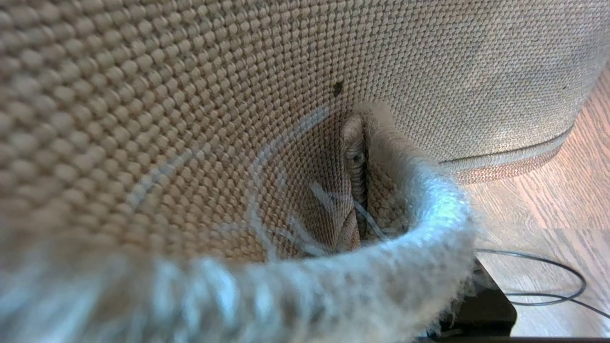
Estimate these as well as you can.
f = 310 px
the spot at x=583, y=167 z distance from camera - 39.7 centimeters
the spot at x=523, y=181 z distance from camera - 46.8 centimeters
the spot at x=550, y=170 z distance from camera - 42.4 centimeters
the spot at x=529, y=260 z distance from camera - 58.8 centimeters
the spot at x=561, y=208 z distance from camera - 47.4 centimeters
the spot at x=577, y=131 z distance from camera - 35.8 centimeters
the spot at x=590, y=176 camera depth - 40.2 centimeters
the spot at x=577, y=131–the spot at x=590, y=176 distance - 8.8 centimeters
